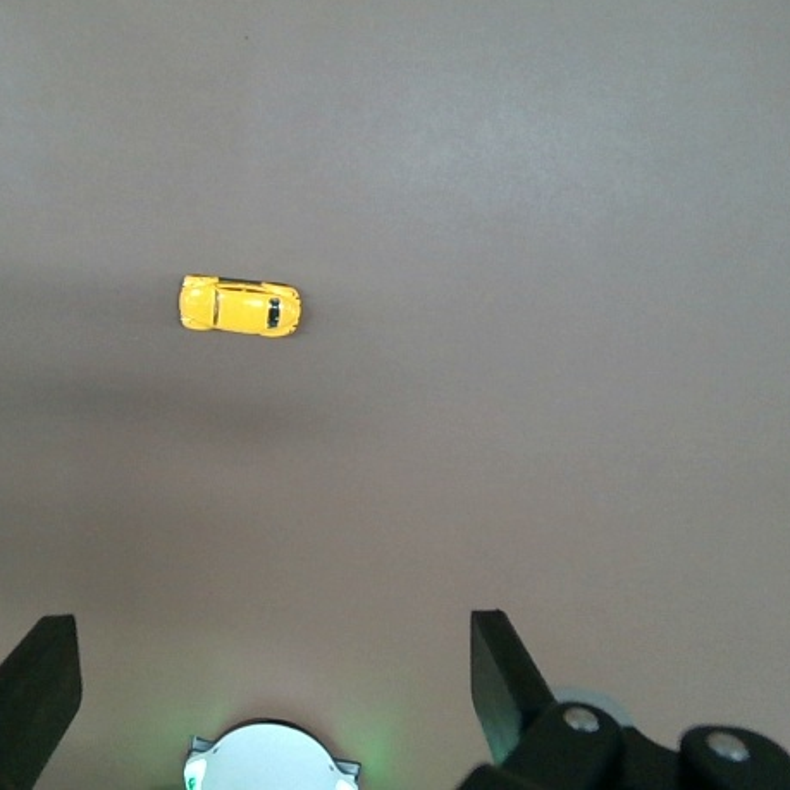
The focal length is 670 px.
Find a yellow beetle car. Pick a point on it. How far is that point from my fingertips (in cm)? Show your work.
Where the fingertips would meet: at (277, 622), depth ~ 16.4 cm
Yellow beetle car: at (216, 303), depth ~ 55.7 cm
Forward = object depth - fingertip depth = 55.7 - 16.4 = 39.3 cm
Right of the fingertips ~ -7.7 cm
Down from the fingertips ~ -12.3 cm
Total distance = sqrt(forward**2 + right**2 + down**2) = sqrt(39.3**2 + (-7.7)**2 + (-12.3)**2) = 41.9 cm
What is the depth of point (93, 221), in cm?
58.9
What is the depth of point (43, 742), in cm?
13.0
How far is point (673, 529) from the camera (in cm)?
62.0
